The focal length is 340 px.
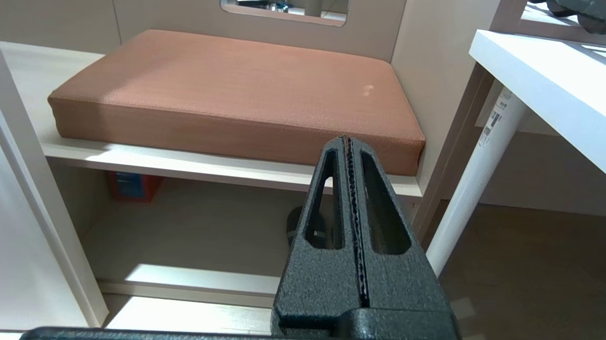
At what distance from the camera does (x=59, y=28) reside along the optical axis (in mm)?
929

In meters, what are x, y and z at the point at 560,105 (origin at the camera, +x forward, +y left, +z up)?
(0.277, -0.221, 0.055)

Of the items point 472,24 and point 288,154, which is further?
point 288,154

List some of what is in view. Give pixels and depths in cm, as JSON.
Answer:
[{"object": "brown seat cushion", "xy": [228, 85], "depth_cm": 68.0}]

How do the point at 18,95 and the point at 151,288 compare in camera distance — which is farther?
the point at 151,288

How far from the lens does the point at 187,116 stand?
0.597m

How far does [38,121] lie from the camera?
66.0 centimetres

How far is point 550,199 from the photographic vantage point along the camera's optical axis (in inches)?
49.48

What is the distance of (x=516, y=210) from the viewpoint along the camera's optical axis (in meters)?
1.202

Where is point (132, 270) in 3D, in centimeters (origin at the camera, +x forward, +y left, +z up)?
(81.7, 40.7, -24.1)

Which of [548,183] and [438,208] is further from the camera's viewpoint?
[548,183]

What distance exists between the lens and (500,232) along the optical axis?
1111 millimetres

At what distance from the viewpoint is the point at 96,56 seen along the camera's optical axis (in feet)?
3.100

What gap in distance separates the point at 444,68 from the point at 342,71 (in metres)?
0.301

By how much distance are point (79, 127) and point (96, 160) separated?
0.250ft

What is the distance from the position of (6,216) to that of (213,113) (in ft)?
1.196

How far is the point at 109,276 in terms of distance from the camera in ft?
2.622

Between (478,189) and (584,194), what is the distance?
1.109 m
